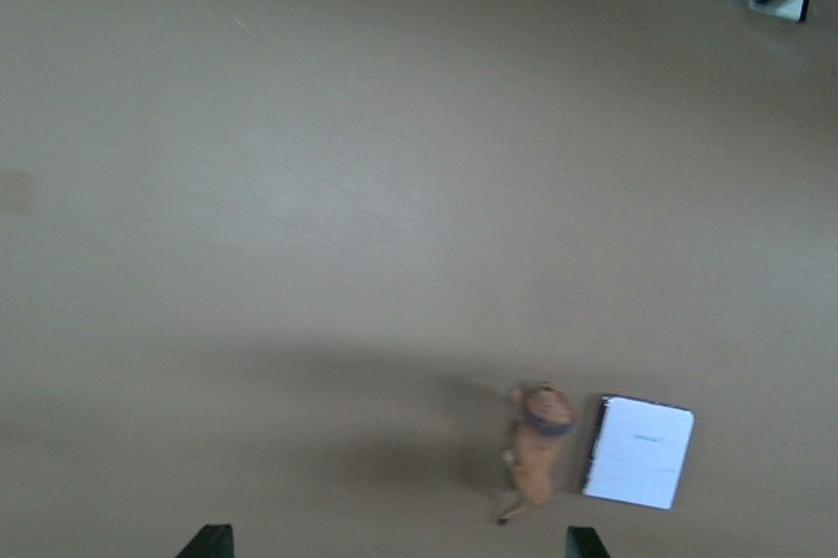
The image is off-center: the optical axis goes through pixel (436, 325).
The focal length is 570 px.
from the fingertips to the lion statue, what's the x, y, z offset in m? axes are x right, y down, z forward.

[0.085, 0.029, 0.246]

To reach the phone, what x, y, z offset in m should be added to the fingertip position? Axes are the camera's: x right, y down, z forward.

[0.175, 0.042, 0.296]

